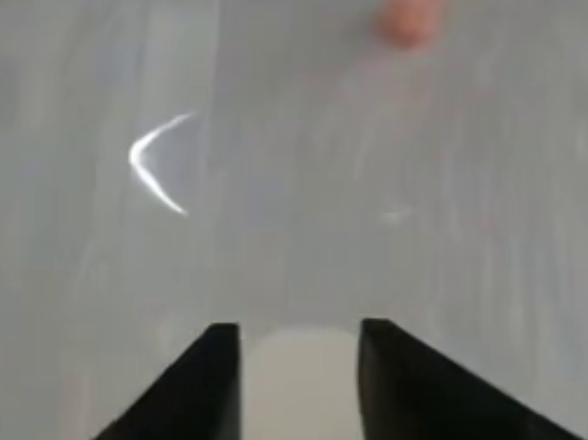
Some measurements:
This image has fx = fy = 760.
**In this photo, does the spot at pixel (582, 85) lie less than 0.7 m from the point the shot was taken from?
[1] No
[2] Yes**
[2]

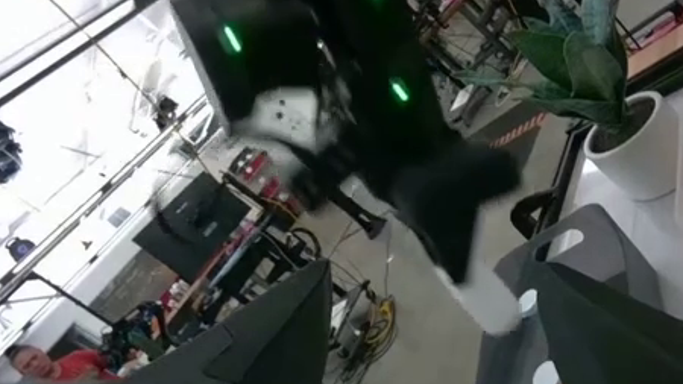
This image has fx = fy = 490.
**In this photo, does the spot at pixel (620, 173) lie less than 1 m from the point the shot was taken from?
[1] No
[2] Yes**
[2]

